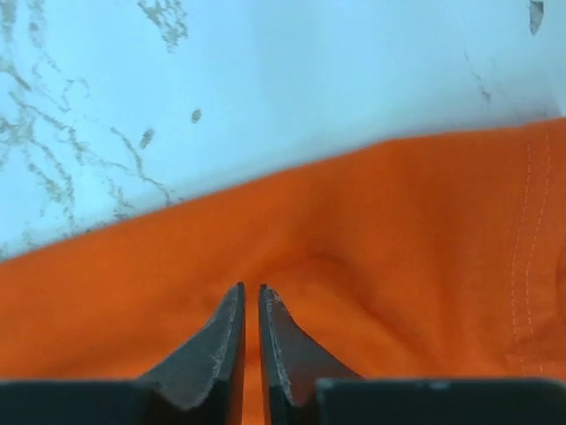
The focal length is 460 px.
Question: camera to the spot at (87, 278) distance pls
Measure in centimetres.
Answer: 21.8

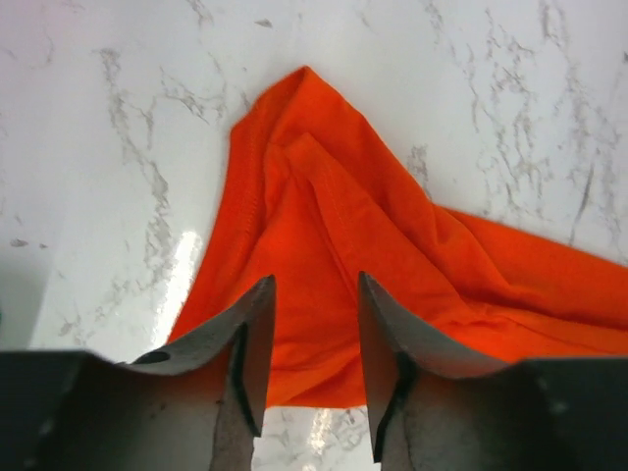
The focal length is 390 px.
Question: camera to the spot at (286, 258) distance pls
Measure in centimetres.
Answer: 27.6

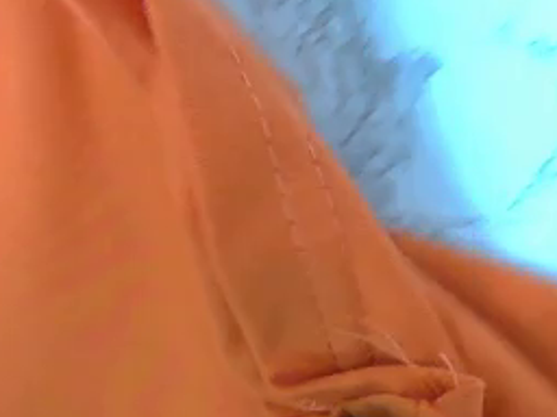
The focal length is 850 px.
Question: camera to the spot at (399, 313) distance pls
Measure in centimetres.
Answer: 13.5

